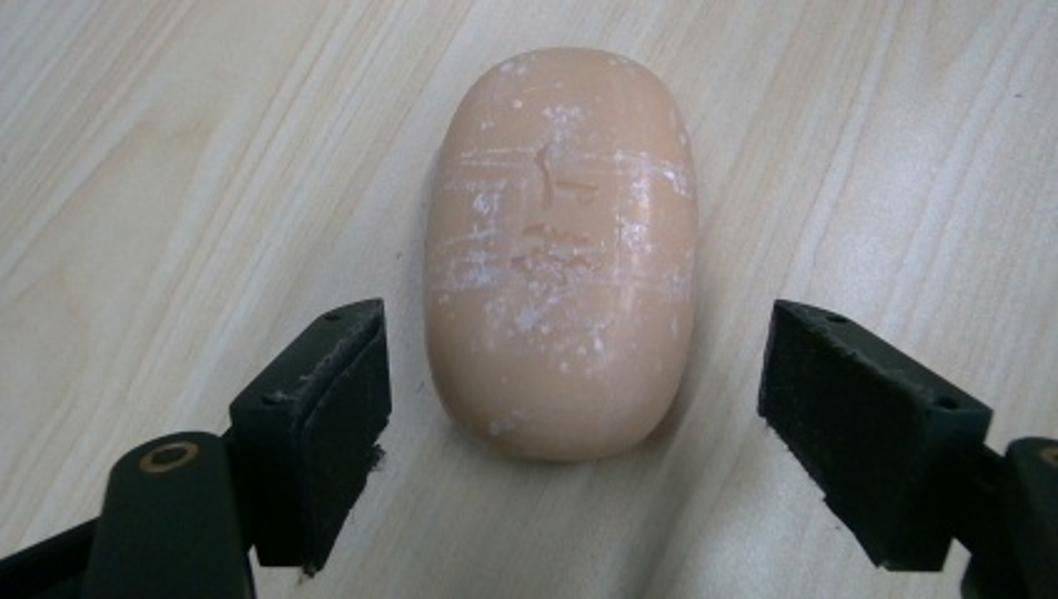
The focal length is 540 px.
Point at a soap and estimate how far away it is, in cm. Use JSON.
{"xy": [560, 285], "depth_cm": 10.5}
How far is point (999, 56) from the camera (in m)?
0.137
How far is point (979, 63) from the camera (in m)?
0.137
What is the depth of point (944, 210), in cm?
13.0
